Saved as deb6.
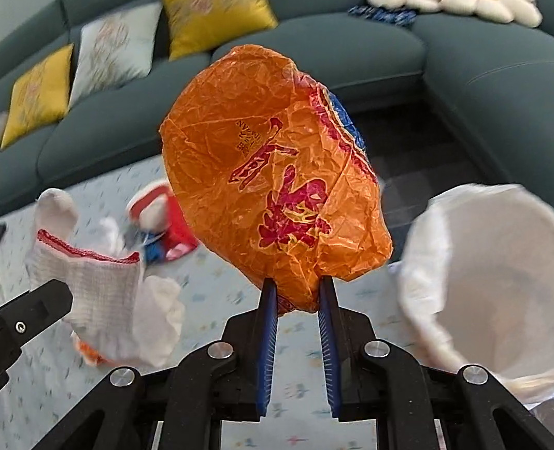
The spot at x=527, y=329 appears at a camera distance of 13.7 in.
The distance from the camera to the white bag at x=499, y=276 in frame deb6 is 16.1 in.
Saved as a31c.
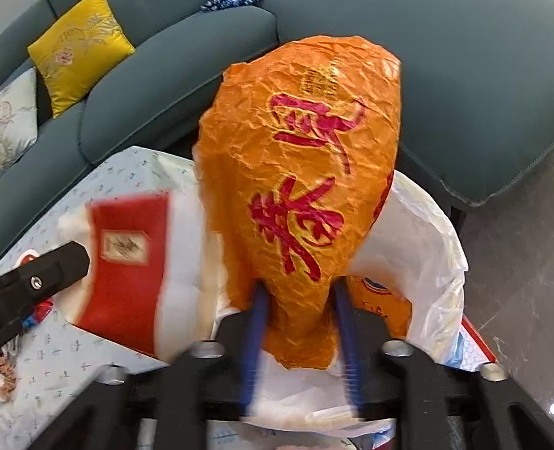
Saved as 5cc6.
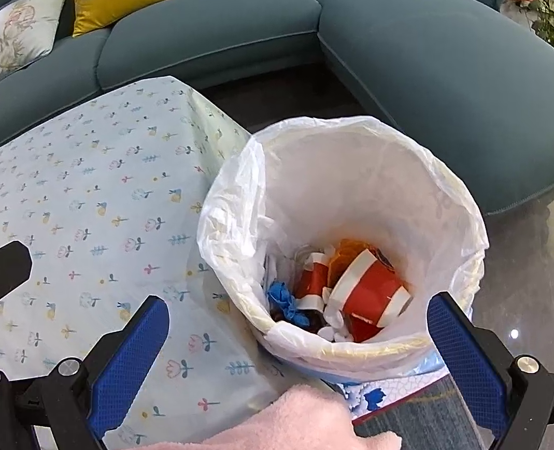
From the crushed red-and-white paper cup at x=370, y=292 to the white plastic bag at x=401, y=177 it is 5.6 in.
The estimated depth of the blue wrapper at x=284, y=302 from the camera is 16.5 in.
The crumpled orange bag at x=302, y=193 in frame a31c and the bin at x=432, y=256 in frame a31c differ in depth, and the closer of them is the crumpled orange bag.
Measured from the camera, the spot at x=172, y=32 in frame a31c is 37.0 in away.
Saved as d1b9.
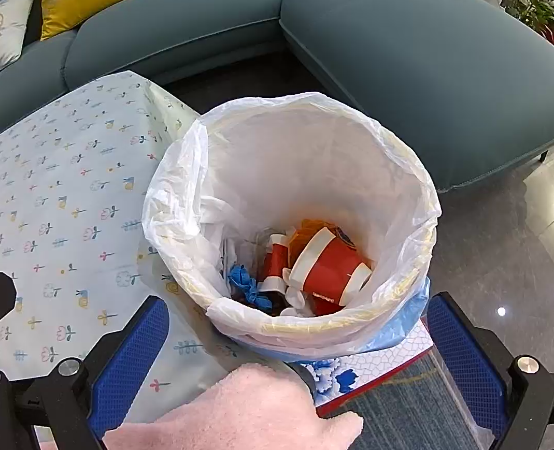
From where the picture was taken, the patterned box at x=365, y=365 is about 16.8 in away.
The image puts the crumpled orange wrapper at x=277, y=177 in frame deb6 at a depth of 4.8 in.
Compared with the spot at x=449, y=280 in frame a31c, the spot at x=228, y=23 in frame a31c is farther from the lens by 24.5 in.
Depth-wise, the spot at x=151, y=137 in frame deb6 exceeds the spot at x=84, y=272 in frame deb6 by 30.4 in.
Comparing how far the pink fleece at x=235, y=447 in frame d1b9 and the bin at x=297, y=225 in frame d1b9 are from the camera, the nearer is the pink fleece.
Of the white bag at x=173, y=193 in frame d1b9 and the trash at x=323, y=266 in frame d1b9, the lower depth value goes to the white bag.
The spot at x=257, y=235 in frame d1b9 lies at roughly 18.6 in from the camera.
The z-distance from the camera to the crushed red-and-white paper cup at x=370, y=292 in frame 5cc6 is 14.9 in.
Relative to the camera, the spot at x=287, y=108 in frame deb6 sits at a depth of 5.3 in.
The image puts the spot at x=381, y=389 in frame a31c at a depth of 2.7 in.
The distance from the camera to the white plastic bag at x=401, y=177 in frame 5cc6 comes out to 13.8 in.
